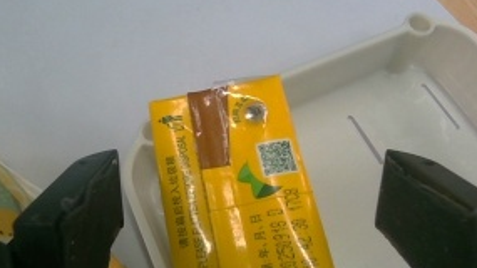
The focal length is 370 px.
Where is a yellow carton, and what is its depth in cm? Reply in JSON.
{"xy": [251, 262], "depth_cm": 8.8}
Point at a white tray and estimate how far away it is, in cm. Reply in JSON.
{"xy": [417, 92], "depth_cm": 22.8}
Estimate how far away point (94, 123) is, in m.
0.227
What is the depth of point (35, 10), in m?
0.263
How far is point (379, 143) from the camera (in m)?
0.215
